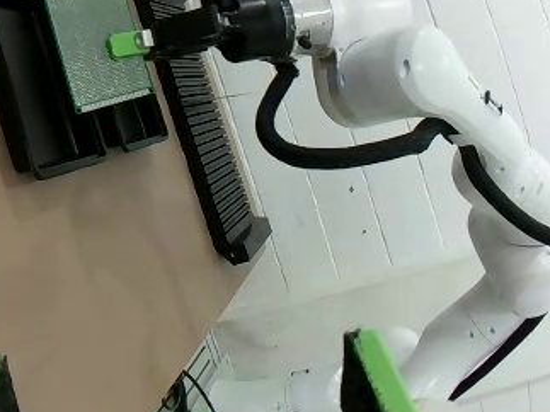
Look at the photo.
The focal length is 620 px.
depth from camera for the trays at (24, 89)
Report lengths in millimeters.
547 millimeters, roughly.
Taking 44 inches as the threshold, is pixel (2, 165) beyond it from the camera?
no
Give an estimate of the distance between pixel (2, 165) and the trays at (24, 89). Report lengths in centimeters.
Estimated: 9.5 centimeters.
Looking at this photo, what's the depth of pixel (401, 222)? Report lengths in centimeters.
It's 209.5 centimeters away.
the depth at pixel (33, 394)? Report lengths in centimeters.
That's 45.4 centimeters.
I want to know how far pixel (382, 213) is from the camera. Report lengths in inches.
Close to 82.7 inches.
